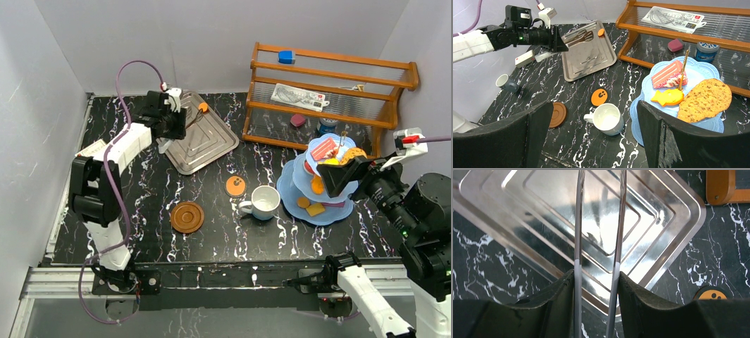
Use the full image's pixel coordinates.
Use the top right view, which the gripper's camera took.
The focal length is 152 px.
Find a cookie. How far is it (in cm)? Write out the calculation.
Location: (706, 99)
Endpoints: (694, 87), (712, 117)
Span in pixels = √((712 - 694)² + (117 - 87)²) = 35 px
Physical span ≈ 6.2 cm
Distance from the camera = focal length · physical span / span in pixels = 152 · 6.2 / 35 = 26.9 cm
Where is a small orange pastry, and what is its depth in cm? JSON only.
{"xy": [601, 32], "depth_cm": 78.9}
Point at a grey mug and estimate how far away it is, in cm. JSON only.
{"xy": [506, 83], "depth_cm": 70.5}
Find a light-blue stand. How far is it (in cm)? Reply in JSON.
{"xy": [698, 75], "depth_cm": 31.3}
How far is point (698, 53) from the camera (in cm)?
51.7
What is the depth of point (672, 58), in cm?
59.9
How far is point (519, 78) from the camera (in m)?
0.828
